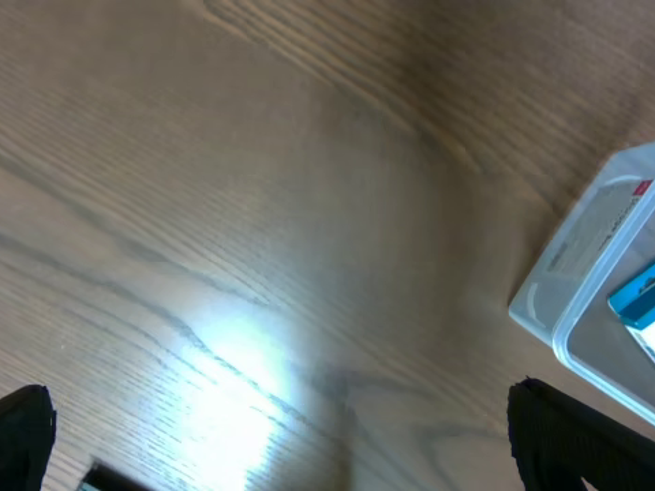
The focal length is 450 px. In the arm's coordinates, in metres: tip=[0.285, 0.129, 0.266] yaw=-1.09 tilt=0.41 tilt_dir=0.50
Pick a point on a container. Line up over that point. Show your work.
Container: pixel (635, 217)
Spot straight below the gripper: (294, 271)
Offset right in the image ~ 0.209 m
Offset up in the image ~ 0.046 m
Image right, in the arm's axes = (cos(yaw), sin(yaw)) = (cos(-1.09), sin(-1.09)) = (0.462, -0.887)
Image up, in the arm's axes = (-sin(yaw), cos(yaw)) = (0.887, 0.462)
Move = offset right * image right + offset up * image up = 0.209 * (0.462, -0.887) + 0.046 * (0.887, 0.462) = (0.137, -0.164) m
New position = tip + move = (0.285, 0.129) + (0.137, -0.164) = (0.422, -0.035) m
Distance to move = sqrt(0.137**2 + (-0.164)**2) = 0.214 m
Lined up already (within 0.02 m)? 0.214 >= 0.02, so no
